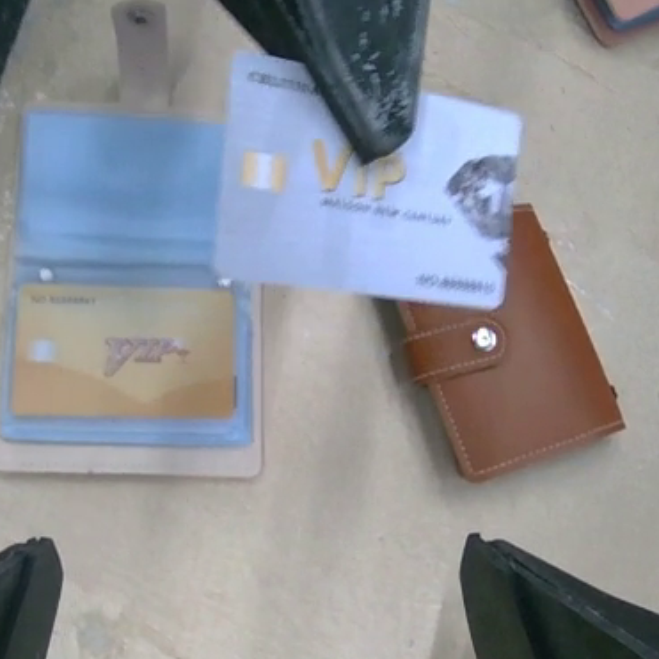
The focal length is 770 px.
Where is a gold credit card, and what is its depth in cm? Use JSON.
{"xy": [123, 352], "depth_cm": 30.6}
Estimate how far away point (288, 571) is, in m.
0.305
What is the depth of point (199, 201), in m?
0.324
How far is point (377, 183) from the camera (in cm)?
19.7
